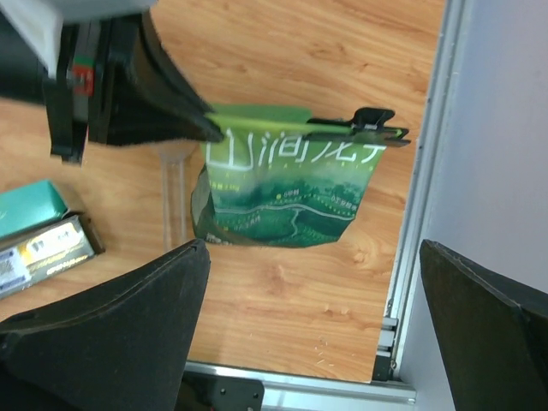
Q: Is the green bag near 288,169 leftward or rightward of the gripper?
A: left
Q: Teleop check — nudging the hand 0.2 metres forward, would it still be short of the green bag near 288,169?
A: no
